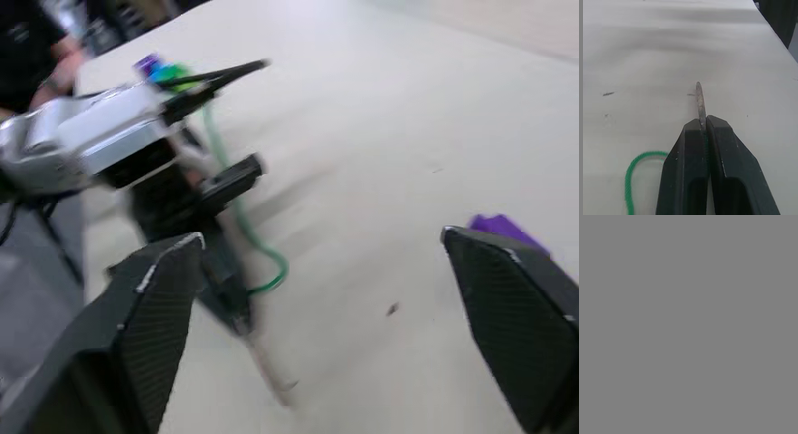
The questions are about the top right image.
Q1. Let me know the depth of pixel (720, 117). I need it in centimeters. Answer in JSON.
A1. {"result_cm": 11.5}

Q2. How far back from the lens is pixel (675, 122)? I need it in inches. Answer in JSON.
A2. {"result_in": 4.3}

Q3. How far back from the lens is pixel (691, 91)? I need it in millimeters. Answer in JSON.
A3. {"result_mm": 129}

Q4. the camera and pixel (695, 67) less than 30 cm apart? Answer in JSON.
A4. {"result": true}

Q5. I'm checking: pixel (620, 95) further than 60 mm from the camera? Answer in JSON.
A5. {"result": true}

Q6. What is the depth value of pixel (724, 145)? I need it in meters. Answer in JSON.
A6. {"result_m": 0.068}

